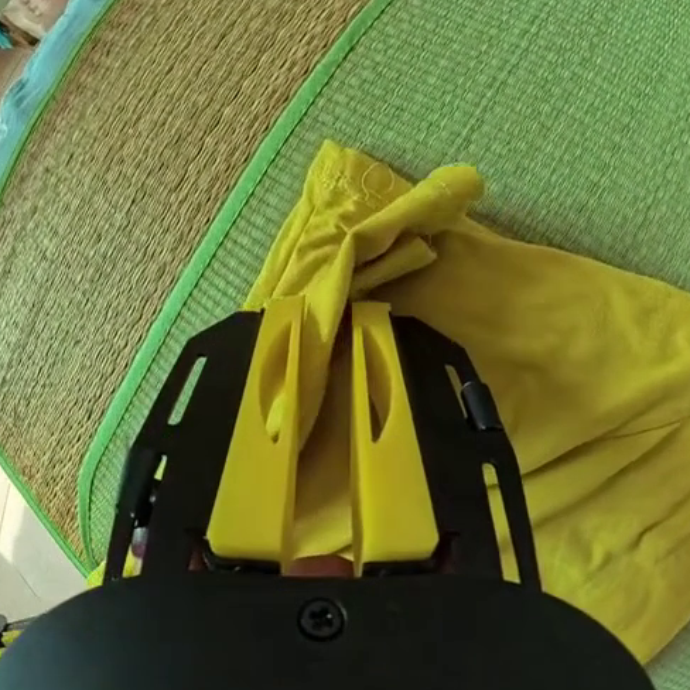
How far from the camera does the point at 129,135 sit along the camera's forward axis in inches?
9.89

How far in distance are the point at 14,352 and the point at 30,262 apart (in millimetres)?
85

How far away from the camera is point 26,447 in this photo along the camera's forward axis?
0.926ft

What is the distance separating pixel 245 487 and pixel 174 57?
12.87 inches

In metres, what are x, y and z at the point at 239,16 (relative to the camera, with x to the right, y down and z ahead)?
(-0.077, -0.250, 0.228)

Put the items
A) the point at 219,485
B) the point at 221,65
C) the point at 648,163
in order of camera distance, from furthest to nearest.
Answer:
1. the point at 221,65
2. the point at 648,163
3. the point at 219,485

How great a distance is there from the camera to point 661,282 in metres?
0.165

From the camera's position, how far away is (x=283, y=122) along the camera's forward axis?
22.1 cm

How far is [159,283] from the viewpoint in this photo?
24.6 cm

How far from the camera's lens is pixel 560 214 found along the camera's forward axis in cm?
18.9

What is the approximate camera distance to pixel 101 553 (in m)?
0.257

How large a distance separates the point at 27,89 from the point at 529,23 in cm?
47.8

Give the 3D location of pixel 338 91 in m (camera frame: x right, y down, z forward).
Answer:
(-0.002, -0.157, 0.213)

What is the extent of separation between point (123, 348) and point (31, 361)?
118 millimetres

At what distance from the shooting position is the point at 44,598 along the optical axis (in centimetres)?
104.6

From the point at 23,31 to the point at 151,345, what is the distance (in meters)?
1.820

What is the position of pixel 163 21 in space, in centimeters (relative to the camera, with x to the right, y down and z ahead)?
(-15.3, -27.6, 24.3)

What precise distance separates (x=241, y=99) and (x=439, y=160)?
0.466 ft

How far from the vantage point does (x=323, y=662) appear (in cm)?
4.3

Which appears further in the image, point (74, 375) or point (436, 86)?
point (74, 375)

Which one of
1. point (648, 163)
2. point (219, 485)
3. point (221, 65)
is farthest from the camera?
point (221, 65)

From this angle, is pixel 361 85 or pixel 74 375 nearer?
pixel 361 85

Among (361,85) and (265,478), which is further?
(361,85)
